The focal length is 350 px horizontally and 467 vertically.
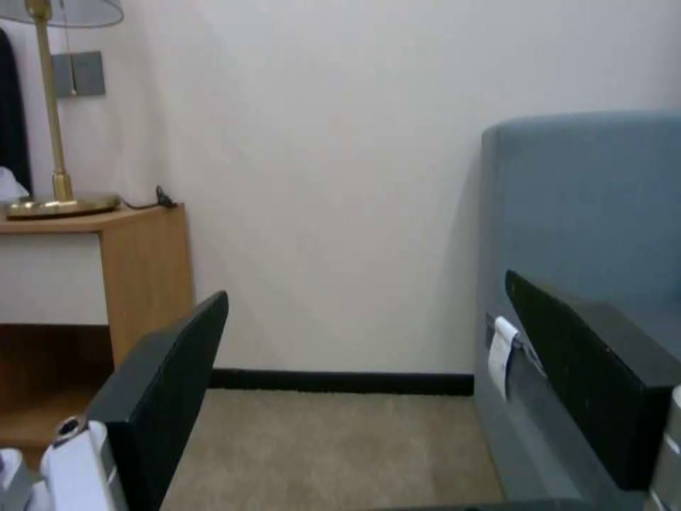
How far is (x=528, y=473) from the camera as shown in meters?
0.52

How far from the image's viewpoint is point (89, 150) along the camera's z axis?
3.360ft

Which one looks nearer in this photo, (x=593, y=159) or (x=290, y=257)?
(x=593, y=159)

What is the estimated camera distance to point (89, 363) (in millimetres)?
1056

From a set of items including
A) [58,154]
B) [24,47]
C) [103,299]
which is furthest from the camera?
[24,47]

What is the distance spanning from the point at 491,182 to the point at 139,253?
0.83 meters

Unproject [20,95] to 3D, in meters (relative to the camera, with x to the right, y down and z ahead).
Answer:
(-0.929, -0.341, 1.009)

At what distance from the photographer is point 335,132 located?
947mm

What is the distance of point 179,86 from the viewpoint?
972mm

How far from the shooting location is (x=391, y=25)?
89.1 centimetres

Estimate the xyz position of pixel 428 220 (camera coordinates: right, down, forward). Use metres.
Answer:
(0.242, -0.064, 0.958)

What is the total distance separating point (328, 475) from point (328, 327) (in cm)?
33.0

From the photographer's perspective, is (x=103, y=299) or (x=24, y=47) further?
(x=24, y=47)

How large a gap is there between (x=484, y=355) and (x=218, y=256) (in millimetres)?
756

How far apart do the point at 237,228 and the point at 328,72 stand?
0.42m

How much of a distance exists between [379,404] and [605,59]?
2.901 feet

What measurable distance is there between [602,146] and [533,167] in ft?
0.45

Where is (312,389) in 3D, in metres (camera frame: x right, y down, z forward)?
(-0.083, 0.313, 1.060)

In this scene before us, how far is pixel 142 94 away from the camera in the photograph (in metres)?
0.99

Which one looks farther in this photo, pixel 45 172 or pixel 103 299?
pixel 45 172

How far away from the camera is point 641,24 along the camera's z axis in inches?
32.72

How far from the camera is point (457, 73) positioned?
89.2 centimetres

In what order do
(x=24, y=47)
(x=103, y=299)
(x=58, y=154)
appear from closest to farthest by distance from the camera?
(x=103, y=299) < (x=58, y=154) < (x=24, y=47)
